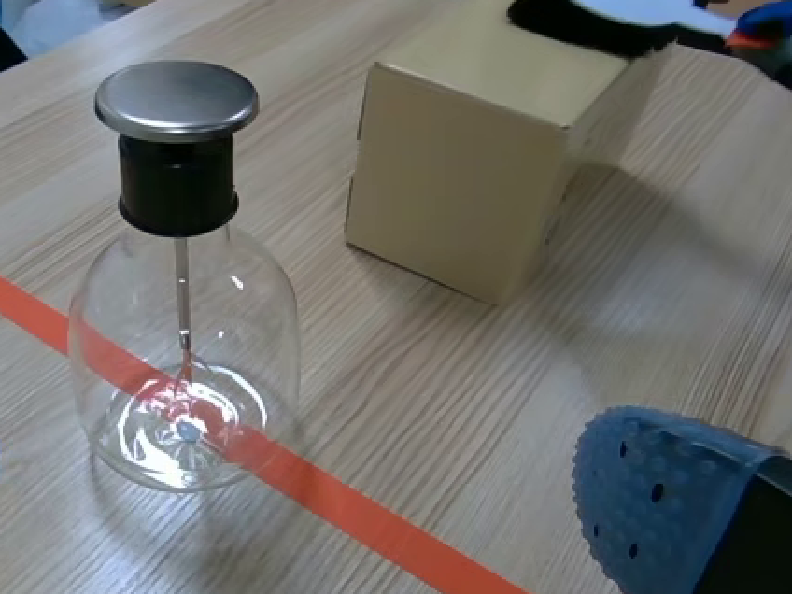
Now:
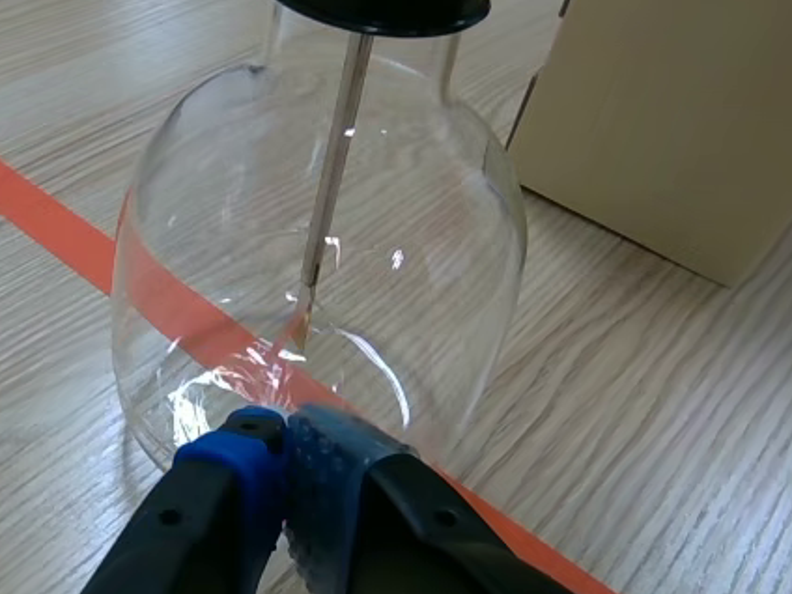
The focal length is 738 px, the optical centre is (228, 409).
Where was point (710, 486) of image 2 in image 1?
[465, 442]
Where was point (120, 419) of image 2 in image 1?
[86, 442]
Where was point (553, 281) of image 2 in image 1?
[377, 316]
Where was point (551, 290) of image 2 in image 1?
[375, 322]
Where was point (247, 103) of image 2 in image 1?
[125, 266]
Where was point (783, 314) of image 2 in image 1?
[534, 321]
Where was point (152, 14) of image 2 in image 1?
[93, 139]
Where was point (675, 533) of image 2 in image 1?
[437, 473]
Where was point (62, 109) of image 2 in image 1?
[33, 227]
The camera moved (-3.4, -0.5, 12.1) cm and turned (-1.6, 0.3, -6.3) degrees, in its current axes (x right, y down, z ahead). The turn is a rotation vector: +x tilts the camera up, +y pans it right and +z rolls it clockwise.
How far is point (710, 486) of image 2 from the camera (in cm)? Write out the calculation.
In image 1: (465, 442)
Lens distortion: small
With the camera's turn undone = (465, 442) rotated by (1.6, -0.3, 6.3) degrees = (457, 447)
Parallax in x = 457 - 710 = -253 px
Pixels from centre = 457 - 228 = 229 px
Depth = (focal length * move right - pixels from centre * move ahead) / parallax = (738 * (-3.4) - 229 * 12.1) / (-253) = (-2509.2 - 2770.9) / (-253) = -5280.1 / (-253) = 20.9 cm
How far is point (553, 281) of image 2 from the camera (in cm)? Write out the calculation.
In image 1: (377, 316)
Lens distortion: small
With the camera's turn undone = (377, 316) rotated by (1.6, -0.3, 6.3) degrees = (384, 312)
Parallax in x = 384 - 553 = -169 px
Pixels from centre = 384 - 228 = 156 px
Depth = (focal length * move right - pixels from centre * move ahead) / parallax = (738 * (-3.4) - 156 * 12.1) / (-169) = (-2509.2 - 1887.6) / (-169) = -4396.8 / (-169) = 26.0 cm
